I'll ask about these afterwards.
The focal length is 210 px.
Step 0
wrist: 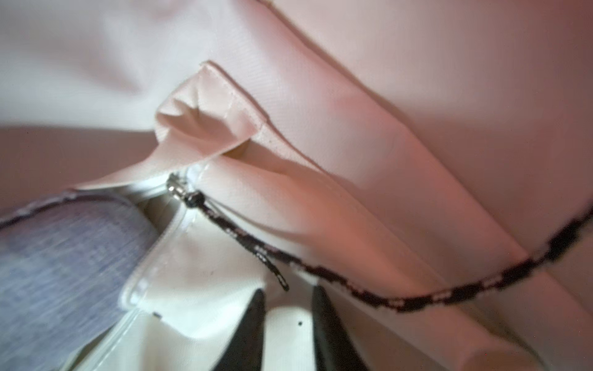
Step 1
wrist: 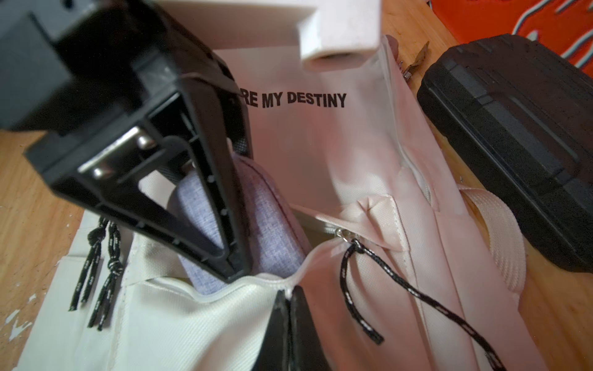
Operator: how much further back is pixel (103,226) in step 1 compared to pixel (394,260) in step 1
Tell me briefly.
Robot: Around 6.3cm, I think.
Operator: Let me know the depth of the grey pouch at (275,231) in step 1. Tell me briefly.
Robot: The depth is 10.0cm.
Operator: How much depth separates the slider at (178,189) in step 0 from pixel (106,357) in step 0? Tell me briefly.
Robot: Close to 2.0cm.
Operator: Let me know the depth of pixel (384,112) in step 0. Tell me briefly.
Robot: It's about 7.6cm away.
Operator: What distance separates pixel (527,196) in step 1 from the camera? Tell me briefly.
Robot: Roughly 19.8cm.
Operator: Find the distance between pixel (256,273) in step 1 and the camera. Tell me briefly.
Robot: Maybe 9.9cm.
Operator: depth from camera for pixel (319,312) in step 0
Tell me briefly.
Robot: The camera is 7.7cm from pixel (319,312) in step 0.
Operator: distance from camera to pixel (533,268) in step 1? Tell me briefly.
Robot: Depth: 20.5cm.
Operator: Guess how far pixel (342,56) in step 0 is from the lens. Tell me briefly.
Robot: Approximately 8.2cm.
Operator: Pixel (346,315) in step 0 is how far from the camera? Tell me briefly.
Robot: Approximately 7.9cm.
